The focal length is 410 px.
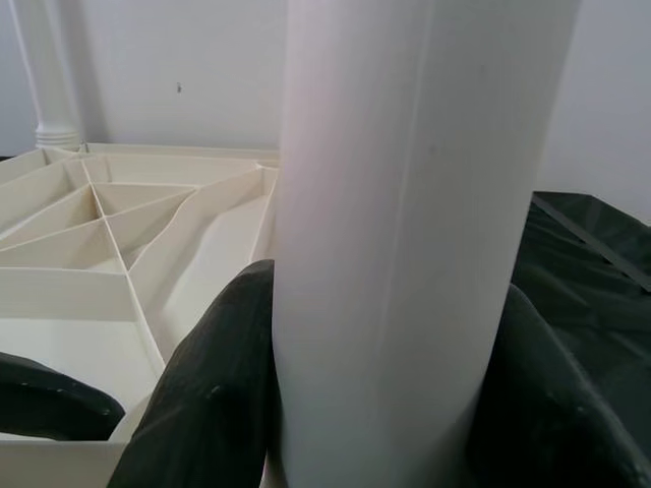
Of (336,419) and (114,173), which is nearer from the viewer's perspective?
(336,419)

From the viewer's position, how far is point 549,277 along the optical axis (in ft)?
1.16

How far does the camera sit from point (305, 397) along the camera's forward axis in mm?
59

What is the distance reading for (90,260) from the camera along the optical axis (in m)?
0.30

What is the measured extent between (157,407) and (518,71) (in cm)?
6.7

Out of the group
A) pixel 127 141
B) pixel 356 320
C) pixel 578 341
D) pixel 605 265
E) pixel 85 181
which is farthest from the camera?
pixel 127 141

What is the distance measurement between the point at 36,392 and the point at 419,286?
0.15 m

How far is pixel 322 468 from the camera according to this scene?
0.198 ft

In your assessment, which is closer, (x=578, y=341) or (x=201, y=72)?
(x=578, y=341)

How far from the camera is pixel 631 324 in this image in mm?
291

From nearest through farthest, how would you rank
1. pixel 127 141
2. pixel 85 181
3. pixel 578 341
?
pixel 578 341
pixel 85 181
pixel 127 141

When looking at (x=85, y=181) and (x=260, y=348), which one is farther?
(x=85, y=181)

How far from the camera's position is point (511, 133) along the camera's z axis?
5.6 cm

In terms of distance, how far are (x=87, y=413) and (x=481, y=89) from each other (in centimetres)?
16.7

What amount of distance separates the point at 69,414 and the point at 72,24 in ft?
1.86

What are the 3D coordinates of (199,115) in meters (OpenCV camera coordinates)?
(-0.171, -0.165, 0.568)

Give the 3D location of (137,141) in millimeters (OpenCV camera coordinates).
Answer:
(-265, -132, 583)

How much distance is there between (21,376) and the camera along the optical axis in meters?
0.14

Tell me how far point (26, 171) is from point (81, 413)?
0.44 m

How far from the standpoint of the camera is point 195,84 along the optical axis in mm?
557

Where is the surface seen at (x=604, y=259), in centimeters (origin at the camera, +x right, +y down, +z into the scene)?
(27.1, 2.5, 38.5)

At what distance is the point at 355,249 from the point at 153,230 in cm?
32.9

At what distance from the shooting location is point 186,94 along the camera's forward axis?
0.56 m
